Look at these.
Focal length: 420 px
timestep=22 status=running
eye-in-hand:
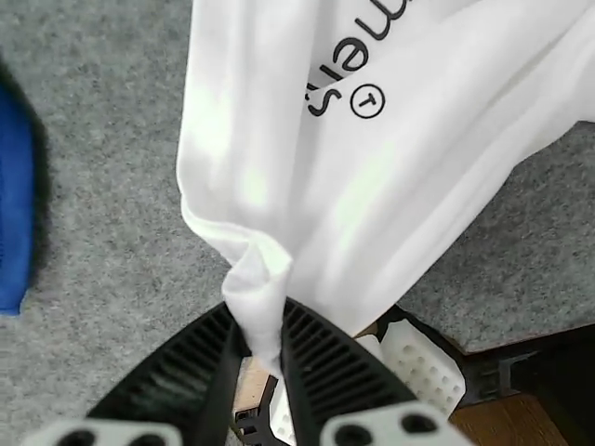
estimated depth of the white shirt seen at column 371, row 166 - 0.154 m
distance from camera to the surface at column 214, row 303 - 0.215 m
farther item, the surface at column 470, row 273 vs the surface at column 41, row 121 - the surface at column 470, row 273
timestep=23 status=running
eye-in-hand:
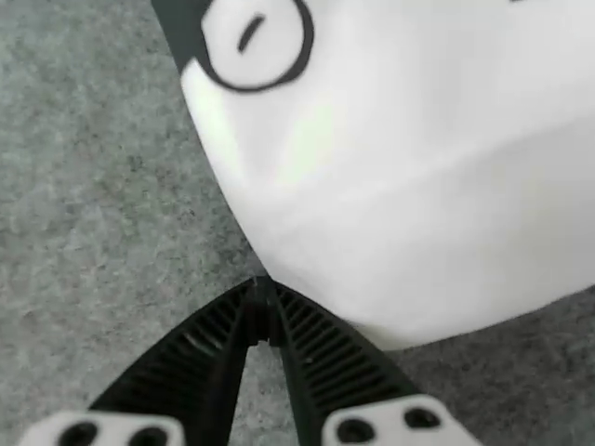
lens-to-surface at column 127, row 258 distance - 0.125 m
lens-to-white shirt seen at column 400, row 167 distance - 0.114 m
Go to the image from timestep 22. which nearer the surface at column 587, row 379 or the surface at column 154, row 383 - the surface at column 154, row 383
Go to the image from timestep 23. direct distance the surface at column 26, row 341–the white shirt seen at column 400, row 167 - 0.122 m
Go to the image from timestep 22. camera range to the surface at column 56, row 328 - 0.218 m
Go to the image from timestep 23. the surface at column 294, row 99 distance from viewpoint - 0.114 m
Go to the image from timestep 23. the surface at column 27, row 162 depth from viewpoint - 0.120 m
